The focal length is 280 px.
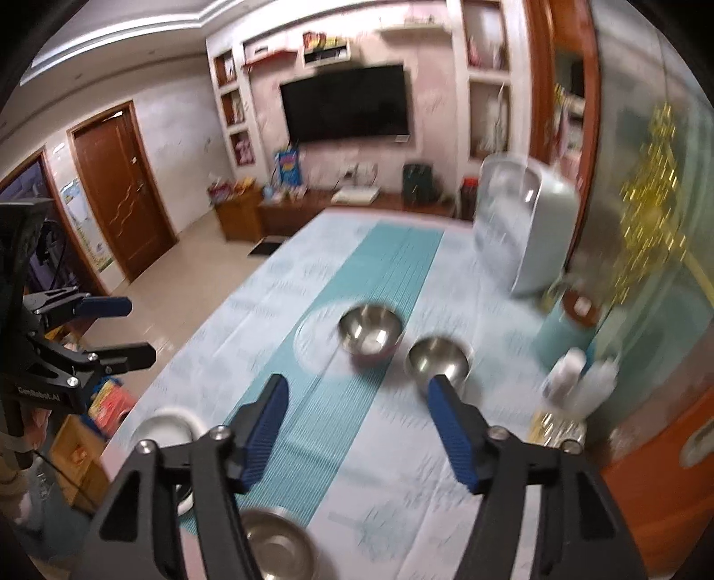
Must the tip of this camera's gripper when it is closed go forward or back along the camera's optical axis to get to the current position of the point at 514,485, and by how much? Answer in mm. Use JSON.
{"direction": "back", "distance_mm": 76}

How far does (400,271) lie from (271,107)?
2.319 metres

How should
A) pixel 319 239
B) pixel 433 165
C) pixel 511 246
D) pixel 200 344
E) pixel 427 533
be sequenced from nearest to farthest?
pixel 427 533, pixel 511 246, pixel 200 344, pixel 319 239, pixel 433 165

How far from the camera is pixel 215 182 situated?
2.250 metres

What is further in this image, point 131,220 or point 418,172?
point 131,220

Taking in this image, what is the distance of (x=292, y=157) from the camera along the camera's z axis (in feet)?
7.264

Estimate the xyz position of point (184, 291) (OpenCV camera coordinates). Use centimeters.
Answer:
(-155.9, -14.3, 209.6)

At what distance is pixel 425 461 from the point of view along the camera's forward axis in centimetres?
35.1

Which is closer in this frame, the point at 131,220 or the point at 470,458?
the point at 470,458

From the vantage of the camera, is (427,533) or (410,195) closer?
(427,533)

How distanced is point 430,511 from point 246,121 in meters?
2.959

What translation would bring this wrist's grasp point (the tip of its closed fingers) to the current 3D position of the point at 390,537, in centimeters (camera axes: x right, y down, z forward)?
(4.2, 27.6, 14.1)

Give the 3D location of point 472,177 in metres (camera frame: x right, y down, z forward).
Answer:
(0.827, -0.942, 1.692)

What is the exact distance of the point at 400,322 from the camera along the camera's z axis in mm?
476

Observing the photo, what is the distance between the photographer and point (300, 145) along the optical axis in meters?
2.114

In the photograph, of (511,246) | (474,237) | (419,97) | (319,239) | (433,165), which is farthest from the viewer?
(433,165)

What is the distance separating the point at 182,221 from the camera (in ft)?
10.061

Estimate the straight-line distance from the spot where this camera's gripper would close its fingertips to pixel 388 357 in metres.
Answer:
0.382

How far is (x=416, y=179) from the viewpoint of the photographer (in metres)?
1.740

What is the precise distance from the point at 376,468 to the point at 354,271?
0.491m

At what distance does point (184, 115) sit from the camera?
2.387 meters

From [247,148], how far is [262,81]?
2.384ft

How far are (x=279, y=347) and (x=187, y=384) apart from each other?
0.228m

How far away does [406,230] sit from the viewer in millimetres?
844

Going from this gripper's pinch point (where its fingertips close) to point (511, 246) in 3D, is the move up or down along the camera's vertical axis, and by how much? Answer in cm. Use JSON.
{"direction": "up", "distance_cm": 17.1}

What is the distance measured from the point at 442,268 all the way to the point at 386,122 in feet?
5.358

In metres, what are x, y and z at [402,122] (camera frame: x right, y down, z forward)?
(0.323, -1.353, 1.648)
